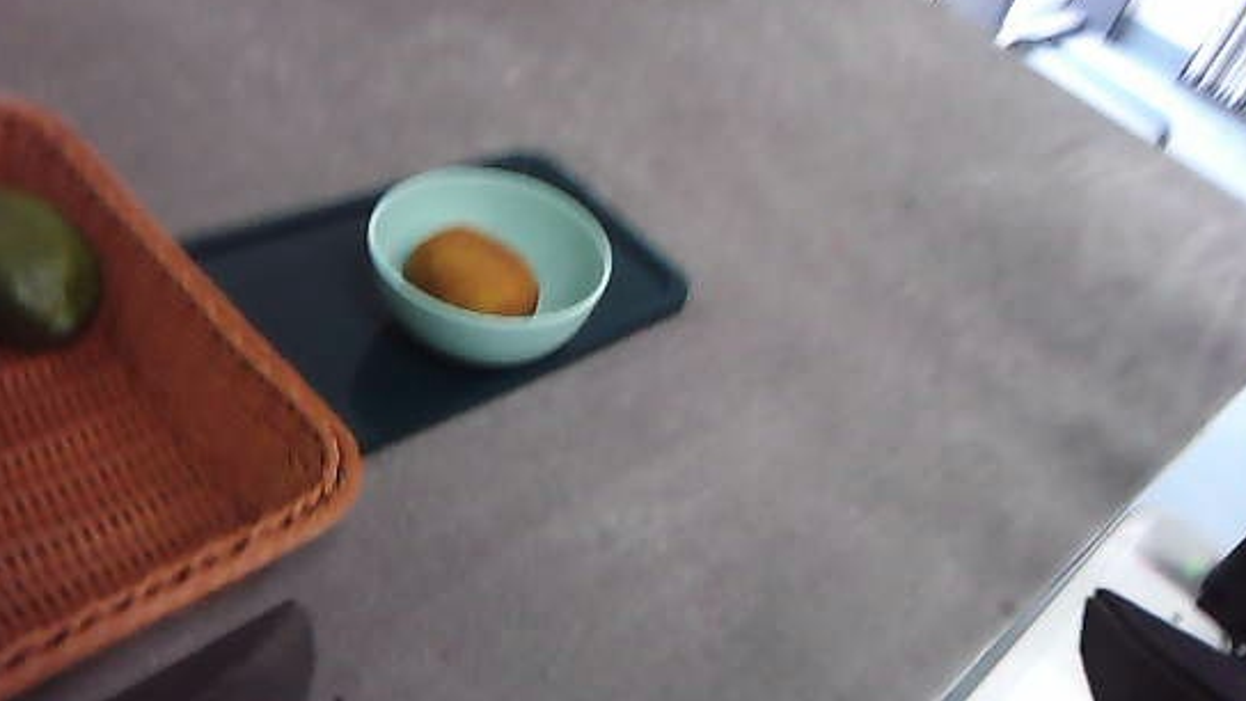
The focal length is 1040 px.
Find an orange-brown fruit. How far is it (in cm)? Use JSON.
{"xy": [472, 271], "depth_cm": 52.5}
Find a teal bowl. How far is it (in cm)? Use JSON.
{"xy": [553, 294], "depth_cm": 57.2}
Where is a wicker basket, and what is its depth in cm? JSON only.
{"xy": [113, 489], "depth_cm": 42.4}
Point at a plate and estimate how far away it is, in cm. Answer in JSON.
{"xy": [298, 294], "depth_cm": 53.8}
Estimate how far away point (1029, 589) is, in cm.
54.2
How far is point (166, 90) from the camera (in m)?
0.625
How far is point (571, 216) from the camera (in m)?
0.573
